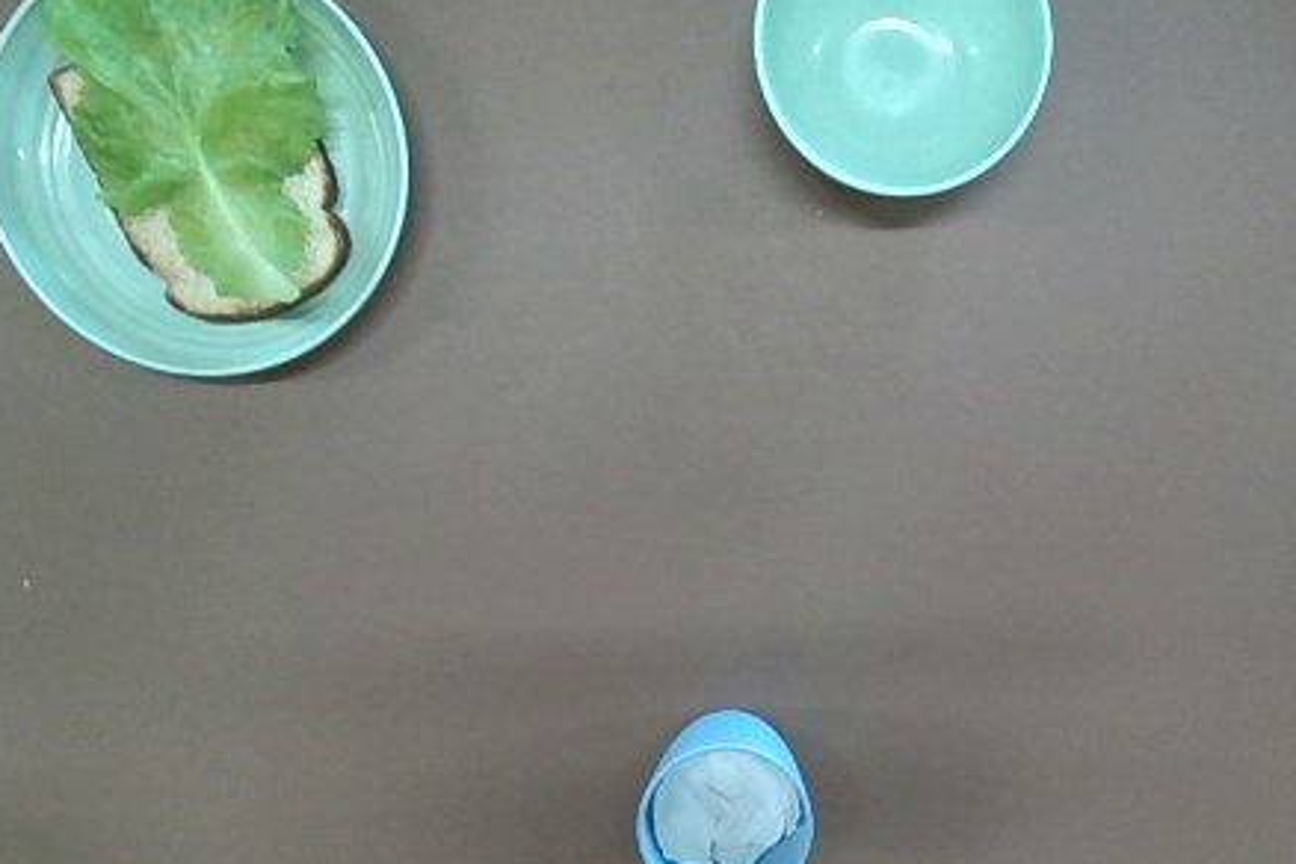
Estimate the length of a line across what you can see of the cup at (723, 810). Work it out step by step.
Actual span ≈ 8.0 cm
Opposite edges: (640, 810), (812, 810)
Apparent span = 812 - 640 = 172 px
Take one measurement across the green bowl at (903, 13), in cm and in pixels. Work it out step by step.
Actual span ≈ 13.5 cm
Opposite edges: (756, 38), (1051, 38)
Apparent span = 1051 - 756 = 295 px
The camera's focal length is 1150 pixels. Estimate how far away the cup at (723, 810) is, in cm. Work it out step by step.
Depth = focal length * actual span / apparent span = 1150 * 8.0 / 172 = 53.5 cm
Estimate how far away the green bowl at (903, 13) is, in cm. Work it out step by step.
Depth = focal length * actual span / apparent span = 1150 * 13.5 / 295 = 52.6 cm
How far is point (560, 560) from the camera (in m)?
0.596
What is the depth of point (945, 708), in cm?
61.5
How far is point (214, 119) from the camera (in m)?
0.526
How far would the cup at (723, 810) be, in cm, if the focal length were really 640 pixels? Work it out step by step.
Depth = focal length * actual span / apparent span = 640 * 8.0 / 172 = 29.8 cm
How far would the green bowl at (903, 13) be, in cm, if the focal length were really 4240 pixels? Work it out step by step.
Depth = focal length * actual span / apparent span = 4240 * 13.5 / 295 = 194.0 cm
